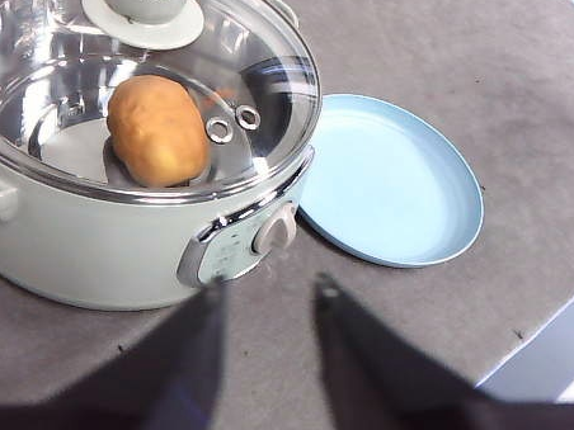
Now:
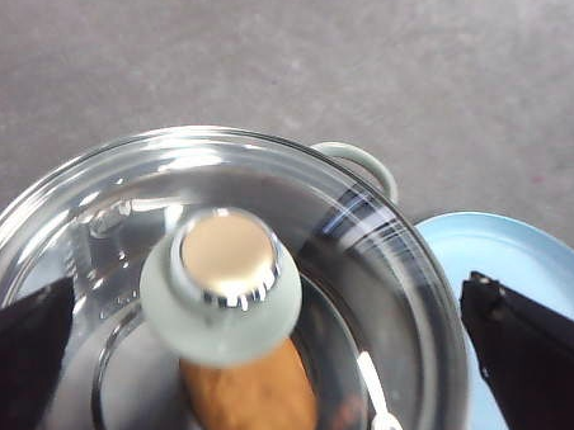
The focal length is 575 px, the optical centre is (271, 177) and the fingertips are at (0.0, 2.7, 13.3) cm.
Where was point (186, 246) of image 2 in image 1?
out of view
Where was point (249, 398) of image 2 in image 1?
[156, 120]
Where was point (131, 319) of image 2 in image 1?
[75, 96]
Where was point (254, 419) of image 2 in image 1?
[158, 132]
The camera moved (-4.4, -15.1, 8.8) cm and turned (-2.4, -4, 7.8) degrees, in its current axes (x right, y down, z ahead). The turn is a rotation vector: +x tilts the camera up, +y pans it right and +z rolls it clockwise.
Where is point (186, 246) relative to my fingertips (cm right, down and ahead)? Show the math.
Match in image 1: out of view, so can't triangulate
Depth ≈ 24.1 cm
Right of the camera = (x − centre x) × depth ÷ focal length = (186 − 271) × 24.1 ÷ 575 = -3.6 cm
Down from the camera = (y − centre y) × depth ÷ focal length = (246 − 177) × 24.1 ÷ 575 = 2.9 cm
From the fingertips = (right, down, depth) − fingertips = (-3.6, 2.9, 24.1) − (0.0, 2.7, 13.3) = (-3.6, 0.2, 10.8) cm
Between the fingers? no
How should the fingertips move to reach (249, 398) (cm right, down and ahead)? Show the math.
Match in image 1: (156, 120)
Lens distortion: small
Corrected for the turn = (156, 120) rotated by (2.4, 4, -7.8) degrees = (188, 110)
Parallax in y = 110 − 398 = -288 px
Pixels from centre = 110 − 177 = -67 px
Depth = (focal length × move down − pixels from centre × move ahead) ÷ parallax = (575 × (-15.1) − (-67) × 8.8) ÷ (-288) = (-8682.5 − (-589.6)) ÷ (-288) = -8092.9 ÷ (-288) = 28.1 cm
Right of the camera = (x − centre x) × depth ÷ focal length = (249 − 271) × 28.1 ÷ 575 = -1.1 cm
Down from the camera = (y − centre y) × depth ÷ focal length = (398 − 177) × 28.1 ÷ 575 = 10.8 cm
From the fingertips = (right, down, depth) − fingertips = (-1.1, 10.8, 28.1) − (0.0, 2.7, 13.3) = (-1.1, 8.1, 14.8) cm
Between the fingers? no
